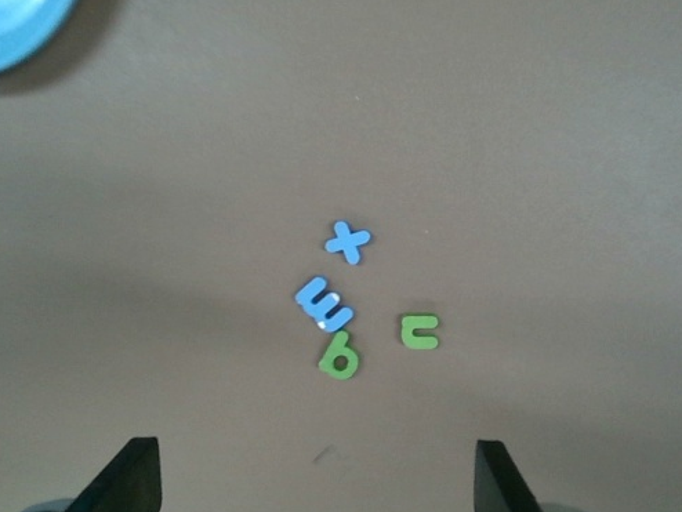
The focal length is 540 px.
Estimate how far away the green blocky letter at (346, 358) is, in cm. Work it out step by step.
Physical size ≈ 2.4 cm
Edge pixels: (328, 348), (358, 364)
Size in the image = √((358 - 328)² + (364 - 348)²) = 34 px
Distance = focal length · physical size / size in the image = 540 · 2.4 / 34 = 38.1 cm
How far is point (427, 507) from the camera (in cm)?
39.2
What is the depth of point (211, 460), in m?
0.396
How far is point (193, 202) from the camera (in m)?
0.363
